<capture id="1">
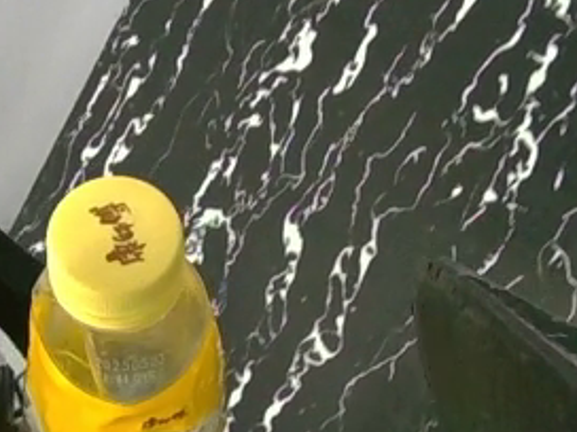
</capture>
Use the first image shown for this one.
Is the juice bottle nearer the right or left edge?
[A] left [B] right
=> [A]
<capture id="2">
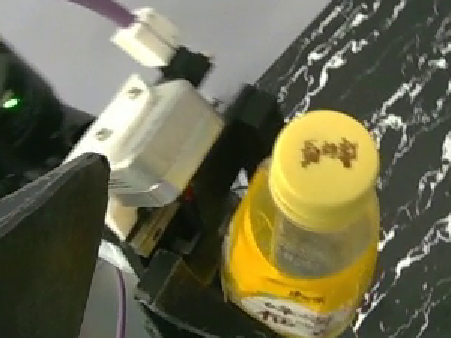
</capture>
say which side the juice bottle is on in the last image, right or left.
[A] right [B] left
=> [A]
